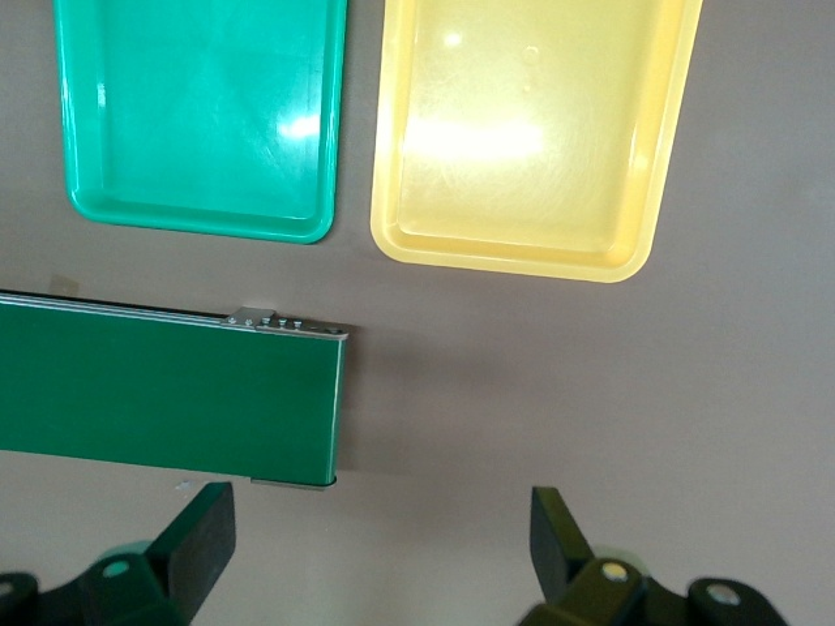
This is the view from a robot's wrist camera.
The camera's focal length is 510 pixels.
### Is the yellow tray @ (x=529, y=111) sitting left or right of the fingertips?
Going by the photo, right.

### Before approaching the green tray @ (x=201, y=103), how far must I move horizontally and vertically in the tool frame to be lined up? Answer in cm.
Shift 19.3 centimeters left and 22.2 centimeters up.

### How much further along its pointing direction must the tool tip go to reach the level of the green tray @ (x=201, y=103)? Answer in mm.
340 millimeters in the pointing direction.

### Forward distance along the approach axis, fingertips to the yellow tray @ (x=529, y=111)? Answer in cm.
33.2 centimeters ahead.

